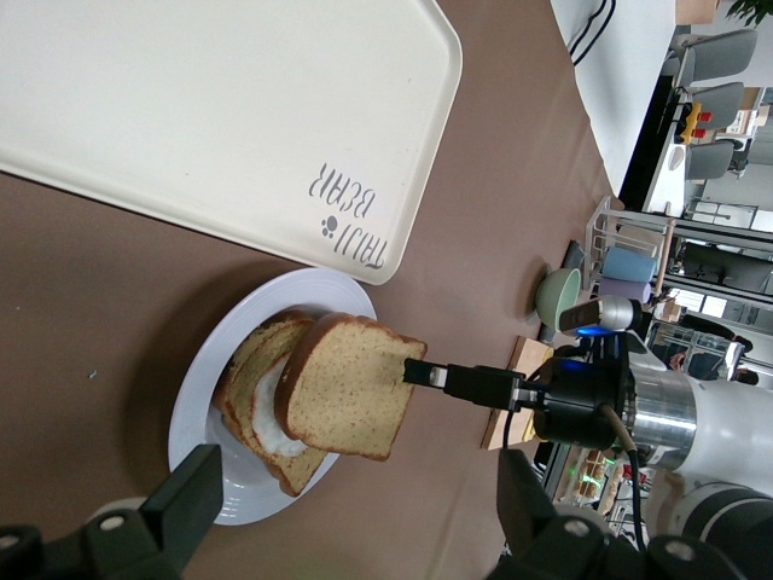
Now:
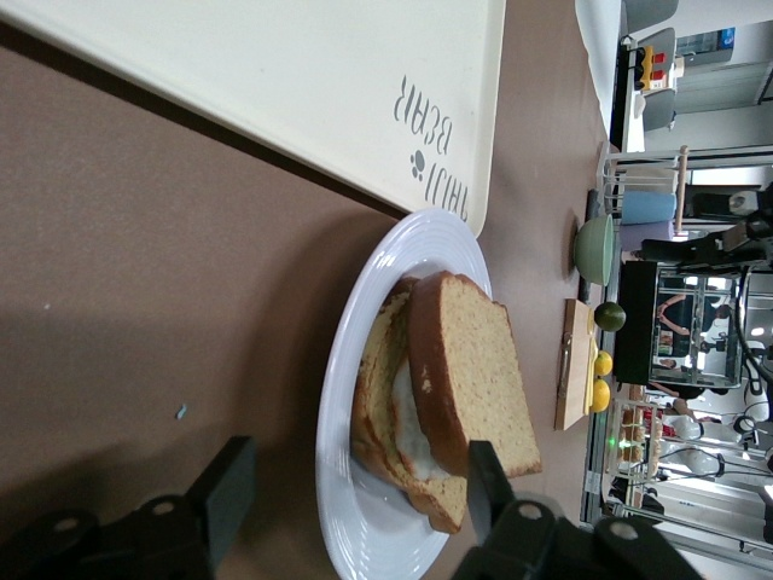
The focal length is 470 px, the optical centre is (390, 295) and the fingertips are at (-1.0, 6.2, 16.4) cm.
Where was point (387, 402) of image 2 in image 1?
[249, 395]
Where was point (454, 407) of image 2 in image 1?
[289, 402]
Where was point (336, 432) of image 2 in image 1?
[194, 405]
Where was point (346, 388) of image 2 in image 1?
[208, 379]
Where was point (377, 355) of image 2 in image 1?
[245, 362]
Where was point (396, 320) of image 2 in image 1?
[268, 341]
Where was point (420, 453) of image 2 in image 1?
[270, 434]
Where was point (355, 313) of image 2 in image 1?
[220, 335]
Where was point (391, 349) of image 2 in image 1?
[260, 360]
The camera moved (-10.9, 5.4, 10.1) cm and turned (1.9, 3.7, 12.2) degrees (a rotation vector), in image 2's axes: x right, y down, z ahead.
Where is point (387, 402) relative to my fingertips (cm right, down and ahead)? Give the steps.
Match in image 1: (249, 395)
Lens distortion: small
With the camera's turn undone = (249, 395) rotated by (-1.9, -3.7, -12.2) degrees = (241, 445)
Shift in x = 241 − 387 = -146 px
Pixels from centre = 241 − 390 = -149 px
Depth = (focal length × move right − pixels from centre × move ahead) ÷ shift = (470 × (-10.9) − (-149) × 10.1) ÷ (-146) = (-5123 − (-1504.9)) ÷ (-146) = -3618.1 ÷ (-146) = 24.8 cm
Right of the camera = (x − centre x) × depth ÷ focal length = (387 − 390) × 24.8 ÷ 470 = -0.2 cm
Down from the camera = (y − centre y) × depth ÷ focal length = (402 − 295) × 24.8 ÷ 470 = 5.6 cm
From the fingertips = (right, down, depth) − fingertips = (-0.2, 5.6, 24.8) − (-1.0, 6.2, 16.4) = (0.8, -0.6, 8.4) cm
Between the fingers? no
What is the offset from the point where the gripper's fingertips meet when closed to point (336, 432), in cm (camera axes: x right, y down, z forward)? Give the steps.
Match in image 1: (194, 405)
Lens distortion: small
With the camera's turn undone = (194, 405) rotated by (-1.9, -3.7, -12.2) degrees = (186, 469)
Shift in x = 186 − 336 = -150 px
Pixels from centre = 186 − 390 = -204 px
Depth = (focal length × move right − pixels from centre × move ahead) ÷ shift = (470 × (-10.9) − (-204) × 10.1) ÷ (-150) = (-5123 − (-2060.4)) ÷ (-150) = -3062.6 ÷ (-150) = 20.4 cm
Right of the camera = (x − centre x) × depth ÷ focal length = (336 − 390) × 20.4 ÷ 470 = -2.3 cm
Down from the camera = (y − centre y) × depth ÷ focal length = (432 − 295) × 20.4 ÷ 470 = 5.9 cm
From the fingertips = (right, down, depth) − fingertips = (-2.3, 5.9, 20.4) − (-1.0, 6.2, 16.4) = (-1.3, -0.3, 4.0) cm
Between the fingers? no
